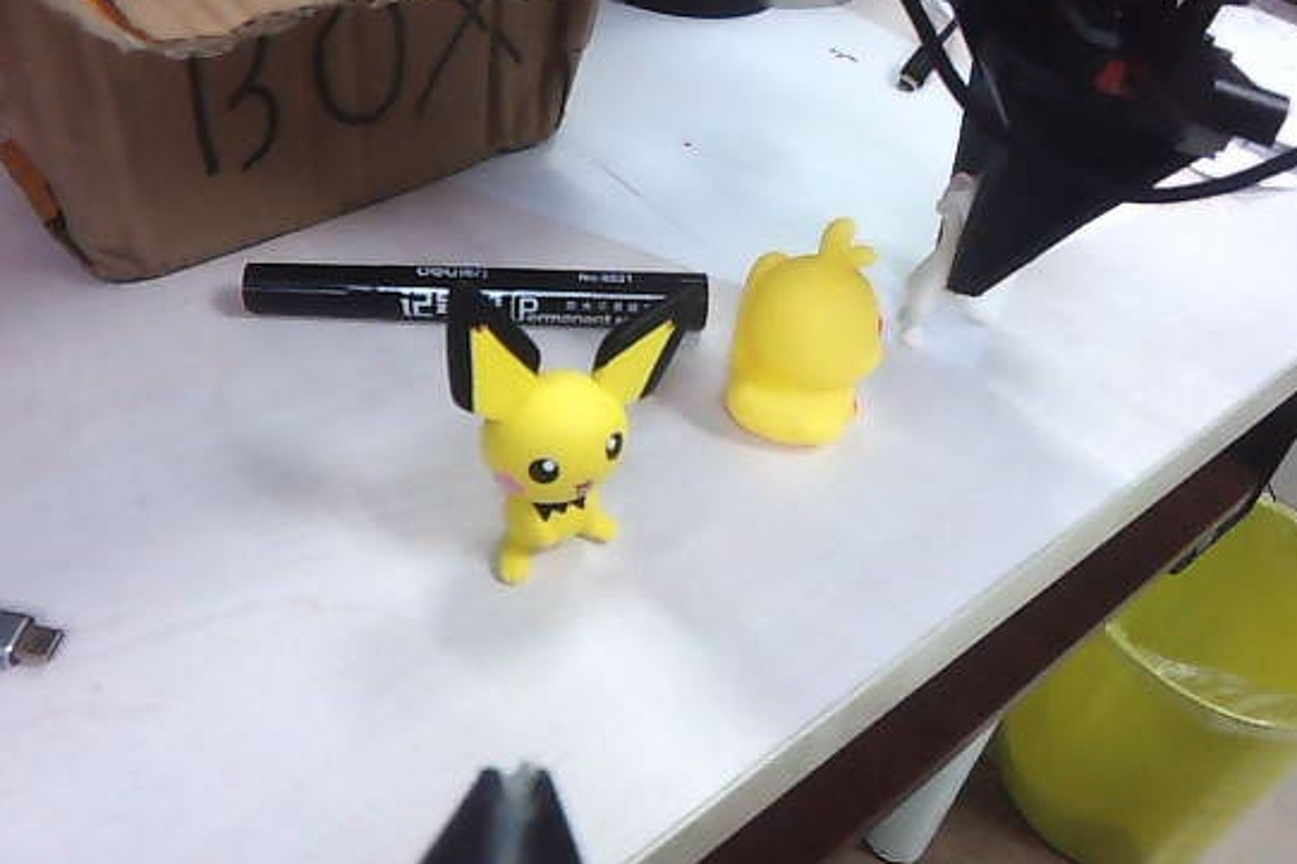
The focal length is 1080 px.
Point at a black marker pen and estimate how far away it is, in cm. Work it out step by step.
Pixel: (597, 297)
Opposite edges: (242, 288), (706, 301)
Span in pixels = sqrt((706 - 242)^2 + (301 - 288)^2) = 464 px
Physical span ≈ 13.7 cm
Depth = focal length * physical span / span in pixels = 1080 * 13.7 / 464 = 31.9 cm
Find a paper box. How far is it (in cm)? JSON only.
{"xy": [240, 15], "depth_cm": 22.1}
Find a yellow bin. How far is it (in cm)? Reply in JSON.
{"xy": [1235, 661], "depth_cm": 85.4}
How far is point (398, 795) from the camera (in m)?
0.212
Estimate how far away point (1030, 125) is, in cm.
28.8
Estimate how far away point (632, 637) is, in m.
0.246
